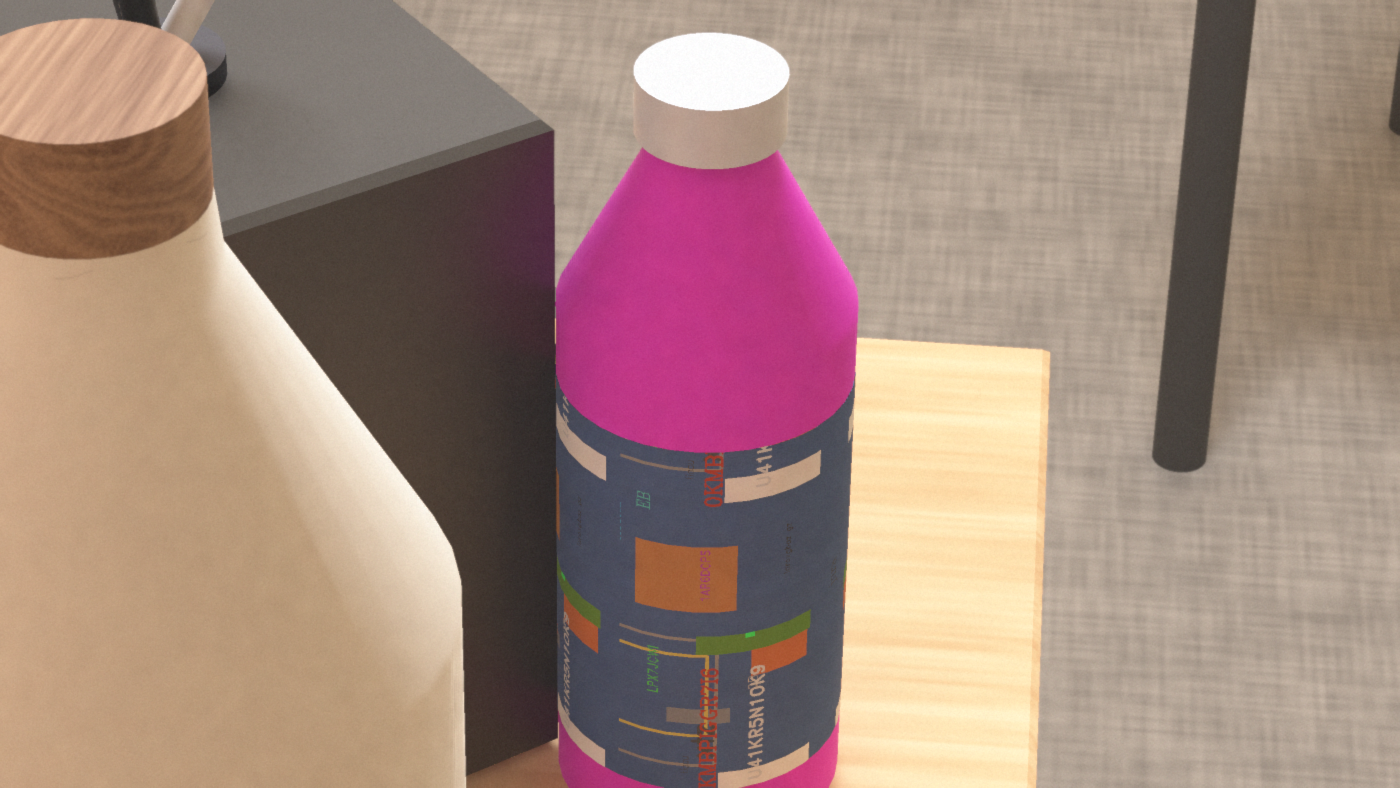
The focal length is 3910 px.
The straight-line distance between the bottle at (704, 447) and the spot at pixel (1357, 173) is 154 centimeters.
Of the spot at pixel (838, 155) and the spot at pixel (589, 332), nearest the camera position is the spot at pixel (589, 332).
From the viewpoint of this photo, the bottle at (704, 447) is 77 centimeters away.
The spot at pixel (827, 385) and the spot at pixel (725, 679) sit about 7 centimeters from each other.
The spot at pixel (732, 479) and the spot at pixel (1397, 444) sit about 131 centimeters from each other.
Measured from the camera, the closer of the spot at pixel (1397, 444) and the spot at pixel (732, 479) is the spot at pixel (732, 479).
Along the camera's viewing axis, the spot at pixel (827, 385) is 77 centimeters out.
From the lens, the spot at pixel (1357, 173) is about 225 centimeters away.
